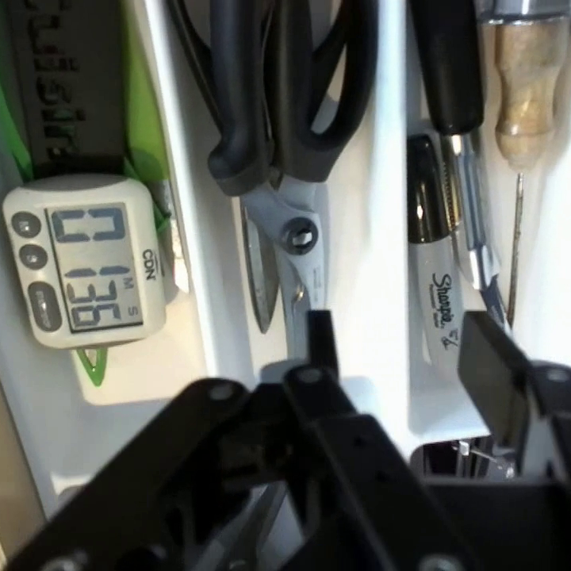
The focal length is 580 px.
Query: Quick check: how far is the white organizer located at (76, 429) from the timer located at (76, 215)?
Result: About 12.7 cm
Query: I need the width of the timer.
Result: About 6.2 cm
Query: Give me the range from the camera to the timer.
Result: About 25.6 cm
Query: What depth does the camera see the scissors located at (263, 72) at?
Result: About 23.4 cm
